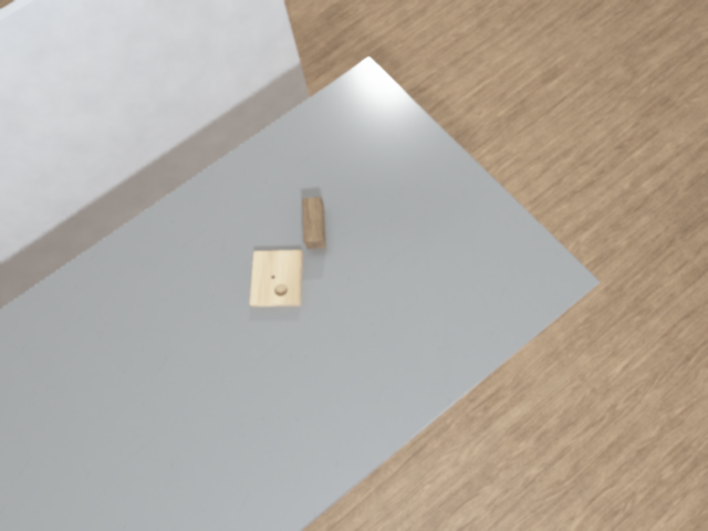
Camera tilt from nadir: 20°
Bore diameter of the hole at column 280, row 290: 2cm
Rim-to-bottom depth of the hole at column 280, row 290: 1cm
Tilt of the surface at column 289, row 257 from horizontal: 0°
